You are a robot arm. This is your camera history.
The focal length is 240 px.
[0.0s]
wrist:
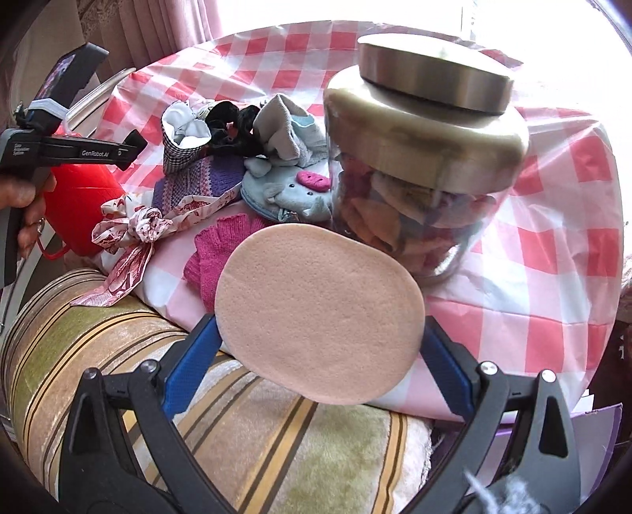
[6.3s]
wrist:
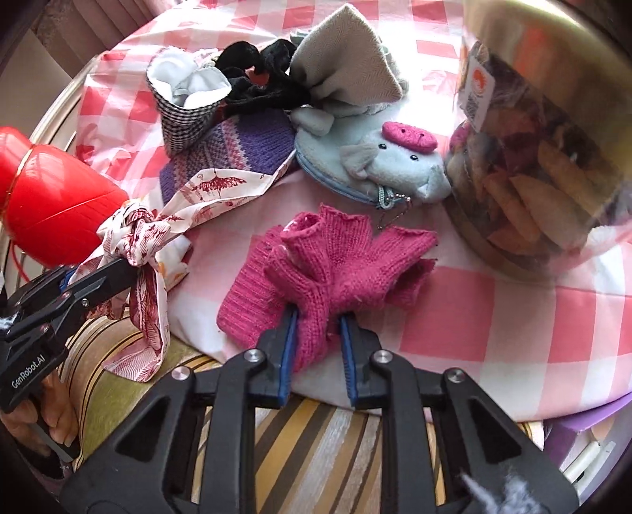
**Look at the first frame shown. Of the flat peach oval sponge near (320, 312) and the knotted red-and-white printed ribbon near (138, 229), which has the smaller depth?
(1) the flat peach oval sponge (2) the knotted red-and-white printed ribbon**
(1)

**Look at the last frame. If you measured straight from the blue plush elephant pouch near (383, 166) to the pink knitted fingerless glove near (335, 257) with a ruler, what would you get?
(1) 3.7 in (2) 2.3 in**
(2)

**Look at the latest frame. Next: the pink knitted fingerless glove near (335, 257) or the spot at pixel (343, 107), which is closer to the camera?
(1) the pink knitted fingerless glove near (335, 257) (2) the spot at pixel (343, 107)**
(1)

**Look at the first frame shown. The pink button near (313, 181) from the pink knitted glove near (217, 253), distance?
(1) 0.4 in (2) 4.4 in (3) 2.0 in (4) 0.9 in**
(2)

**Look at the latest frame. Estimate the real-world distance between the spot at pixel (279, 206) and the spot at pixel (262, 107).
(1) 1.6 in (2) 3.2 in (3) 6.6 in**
(2)

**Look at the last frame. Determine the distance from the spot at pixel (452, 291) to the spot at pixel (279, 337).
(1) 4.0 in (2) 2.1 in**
(1)

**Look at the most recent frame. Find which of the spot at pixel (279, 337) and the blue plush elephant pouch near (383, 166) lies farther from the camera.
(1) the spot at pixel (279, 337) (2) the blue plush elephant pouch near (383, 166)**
(2)

